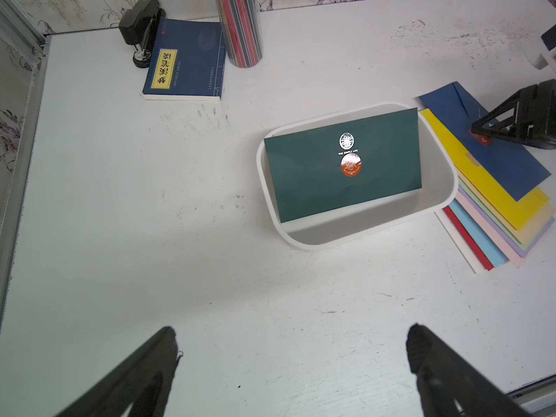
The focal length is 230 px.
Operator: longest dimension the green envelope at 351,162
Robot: 0.204 metres
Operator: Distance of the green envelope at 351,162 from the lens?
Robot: 0.307 metres
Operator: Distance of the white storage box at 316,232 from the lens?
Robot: 0.328 metres
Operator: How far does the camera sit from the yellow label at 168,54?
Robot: 0.427 metres
